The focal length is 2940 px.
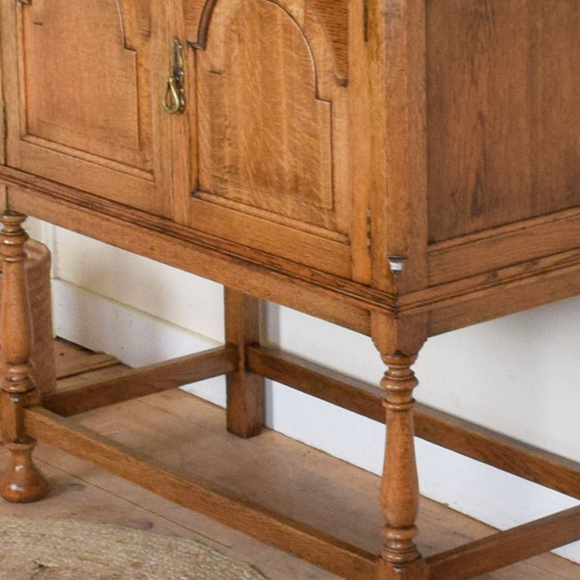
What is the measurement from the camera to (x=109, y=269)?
262 inches

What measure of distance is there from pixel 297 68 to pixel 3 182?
3.92ft

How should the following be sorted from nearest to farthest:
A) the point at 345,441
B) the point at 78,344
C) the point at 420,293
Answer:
1. the point at 420,293
2. the point at 345,441
3. the point at 78,344

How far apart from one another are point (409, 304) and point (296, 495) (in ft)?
4.91

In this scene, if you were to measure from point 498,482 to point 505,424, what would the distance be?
0.12 metres

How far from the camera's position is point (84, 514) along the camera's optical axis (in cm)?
534

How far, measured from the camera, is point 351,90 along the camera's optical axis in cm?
398

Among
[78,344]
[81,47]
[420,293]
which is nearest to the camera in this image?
[420,293]

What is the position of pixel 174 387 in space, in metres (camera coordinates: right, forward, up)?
(-0.23, 5.83, -0.19)

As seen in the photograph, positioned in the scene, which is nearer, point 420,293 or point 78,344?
point 420,293

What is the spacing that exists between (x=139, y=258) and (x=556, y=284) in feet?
7.47

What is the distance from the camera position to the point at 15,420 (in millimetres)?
5420

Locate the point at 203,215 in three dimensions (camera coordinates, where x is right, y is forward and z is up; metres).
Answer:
(-0.13, 4.50, 0.11)

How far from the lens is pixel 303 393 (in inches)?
228

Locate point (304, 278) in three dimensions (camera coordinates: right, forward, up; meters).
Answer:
(0.02, 4.24, 0.02)

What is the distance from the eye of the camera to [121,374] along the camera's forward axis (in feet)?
19.8

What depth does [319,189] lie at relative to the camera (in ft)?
13.6

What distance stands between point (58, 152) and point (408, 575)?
1094 millimetres

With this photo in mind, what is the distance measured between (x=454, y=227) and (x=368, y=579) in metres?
0.60

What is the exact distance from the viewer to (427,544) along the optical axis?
5.12 metres

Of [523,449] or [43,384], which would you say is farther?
[43,384]

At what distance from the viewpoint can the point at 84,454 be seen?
204 inches

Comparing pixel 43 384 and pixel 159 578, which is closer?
pixel 159 578
